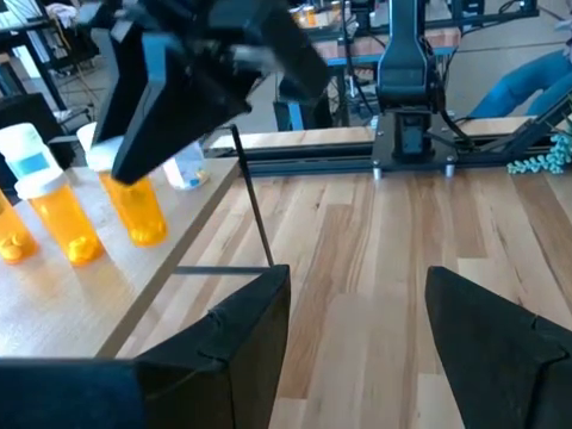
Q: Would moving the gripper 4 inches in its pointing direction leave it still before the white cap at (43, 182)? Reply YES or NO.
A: YES.
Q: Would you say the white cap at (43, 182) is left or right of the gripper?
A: Left, as far as I can tell.
